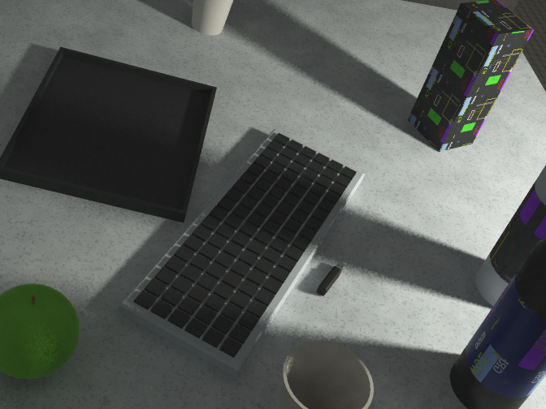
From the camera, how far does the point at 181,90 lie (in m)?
1.052

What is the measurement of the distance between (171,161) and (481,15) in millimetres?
428

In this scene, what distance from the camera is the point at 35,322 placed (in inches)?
25.76

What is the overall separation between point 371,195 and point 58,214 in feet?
1.254

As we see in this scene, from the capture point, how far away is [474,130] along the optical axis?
1111 mm

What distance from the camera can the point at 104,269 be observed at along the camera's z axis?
0.806 m

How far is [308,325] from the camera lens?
0.820 m

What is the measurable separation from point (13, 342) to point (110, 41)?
56.0 centimetres

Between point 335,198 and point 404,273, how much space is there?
12.1 cm

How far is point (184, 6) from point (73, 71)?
0.257m

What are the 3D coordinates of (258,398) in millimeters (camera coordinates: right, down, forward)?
(-13, 180, 742)

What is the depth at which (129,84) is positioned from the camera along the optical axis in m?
1.032

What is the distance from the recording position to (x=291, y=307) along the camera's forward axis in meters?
0.832

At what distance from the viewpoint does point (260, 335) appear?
77.9cm

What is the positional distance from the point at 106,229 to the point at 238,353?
0.205 m

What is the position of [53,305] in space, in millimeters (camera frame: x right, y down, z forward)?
(-184, 85, 670)

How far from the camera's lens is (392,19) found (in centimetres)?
135.3

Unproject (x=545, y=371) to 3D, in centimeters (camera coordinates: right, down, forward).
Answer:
(25.3, 15.5, 74.1)
